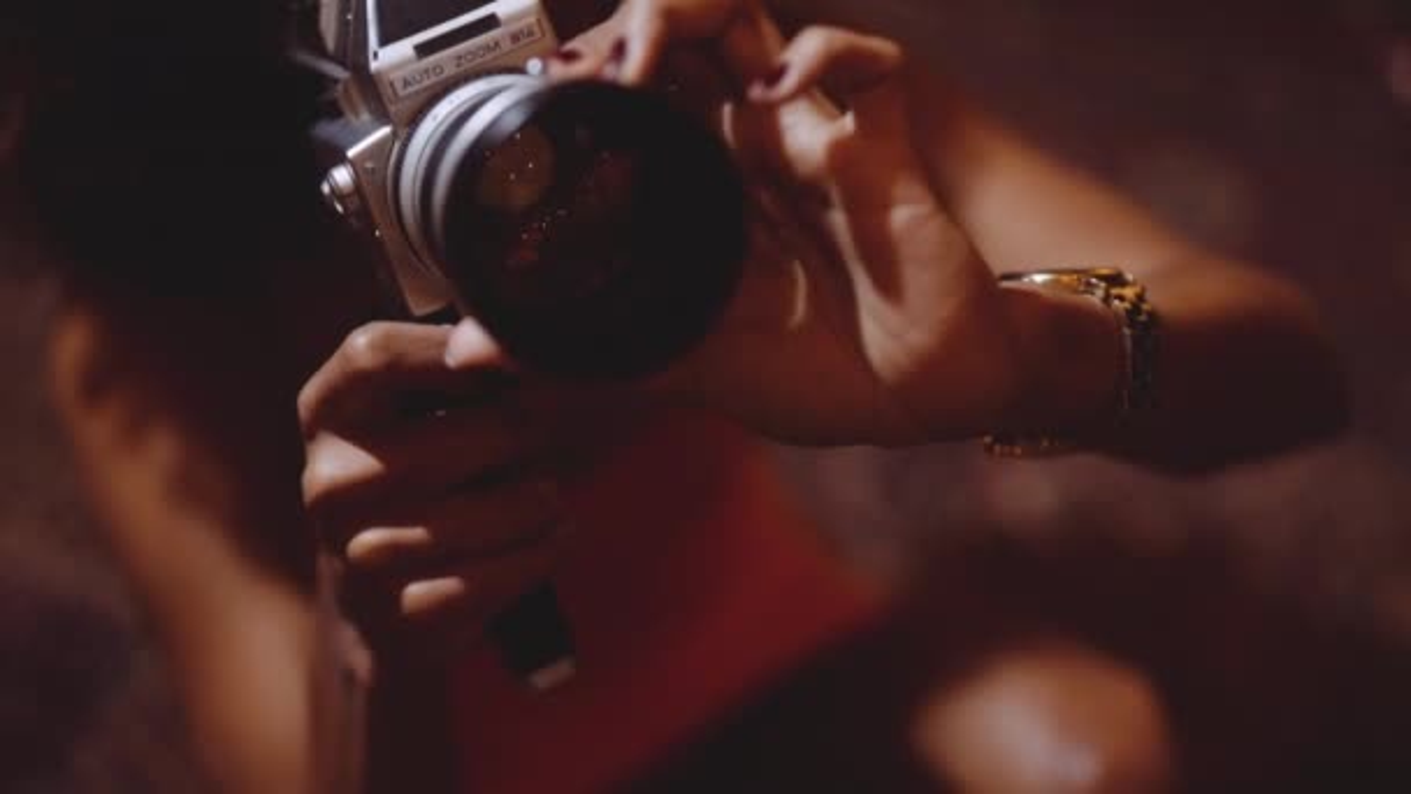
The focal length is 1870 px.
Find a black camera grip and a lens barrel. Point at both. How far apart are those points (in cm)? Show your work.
Black camera grip: at (530, 614), depth ≈ 48.9 cm
Lens barrel: at (574, 219), depth ≈ 42.6 cm
Offset in the image plane ≈ 9.9 cm
Depth offset = 48.9 - 42.6 = 6.3 cm
Total distance = √(offset in the image plane² + depth offset²) = √(9.9² + 6.3²) = 11.7 cm
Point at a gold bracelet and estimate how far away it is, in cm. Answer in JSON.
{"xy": [1131, 351], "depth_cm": 50.7}
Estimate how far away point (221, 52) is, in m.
0.452
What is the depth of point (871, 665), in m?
0.658
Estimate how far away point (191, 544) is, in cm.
57.4
